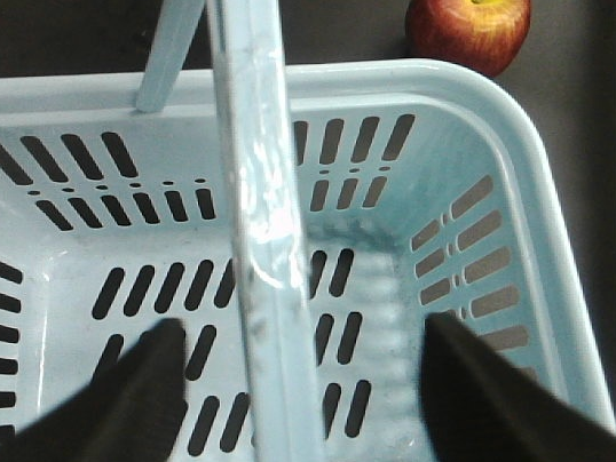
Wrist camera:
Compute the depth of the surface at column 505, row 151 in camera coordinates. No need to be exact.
24 cm, roughly.
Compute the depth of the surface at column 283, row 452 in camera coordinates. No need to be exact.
10 cm, roughly.
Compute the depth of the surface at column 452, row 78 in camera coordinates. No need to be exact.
24 cm, roughly.
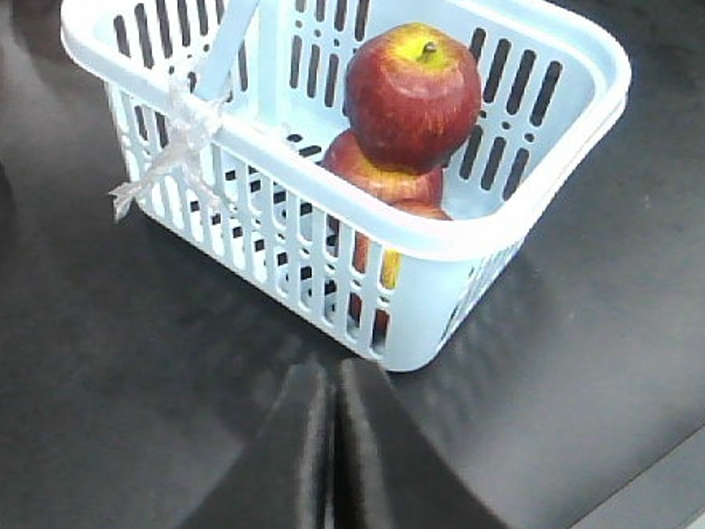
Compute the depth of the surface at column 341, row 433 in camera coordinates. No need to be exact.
10 cm, roughly.
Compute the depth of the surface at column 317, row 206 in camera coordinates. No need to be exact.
34 cm, roughly.
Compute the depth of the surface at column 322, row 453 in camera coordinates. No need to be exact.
9 cm, roughly.
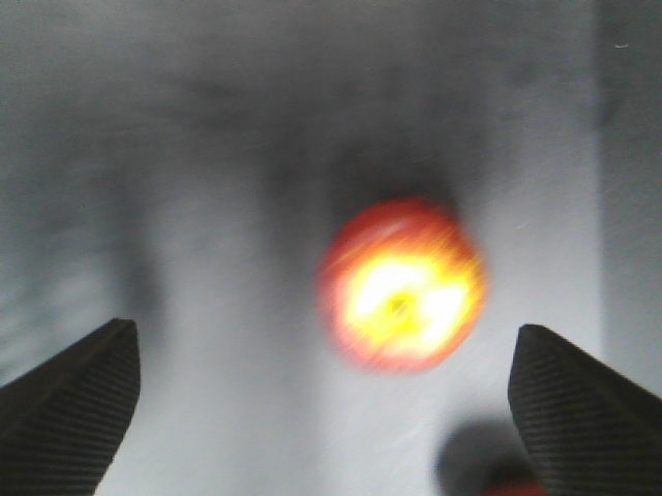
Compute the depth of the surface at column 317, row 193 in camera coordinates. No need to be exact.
28 cm, roughly.
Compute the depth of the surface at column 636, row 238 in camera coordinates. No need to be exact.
26 cm, roughly.
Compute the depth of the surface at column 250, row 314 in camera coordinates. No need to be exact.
29 cm, roughly.
